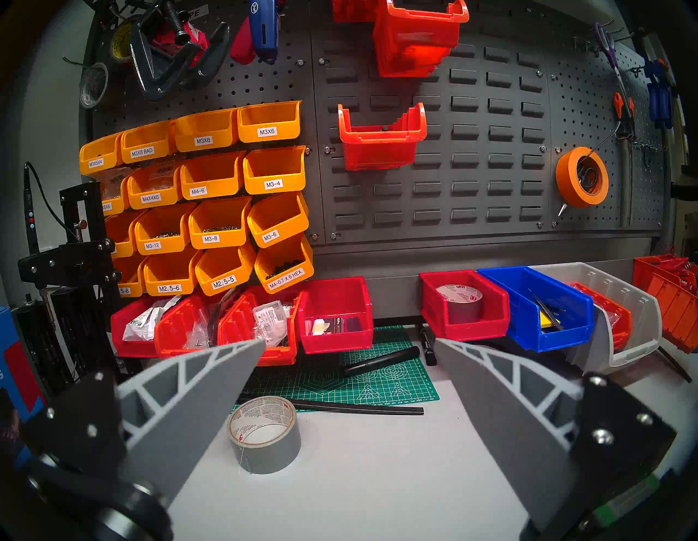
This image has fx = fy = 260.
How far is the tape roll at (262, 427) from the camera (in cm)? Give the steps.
True span ≈ 9.8 cm
Edges: (258, 397), (270, 473)
Span in the image = √((270 − 258)² + (473 − 397)²) = 77 px
Distance from the camera = focal length × true span / span in the image = 260 × 9.8 / 77 = 33.1 cm
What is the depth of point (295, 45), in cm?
40.0
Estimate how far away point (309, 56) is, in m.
0.407
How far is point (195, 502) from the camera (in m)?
0.241
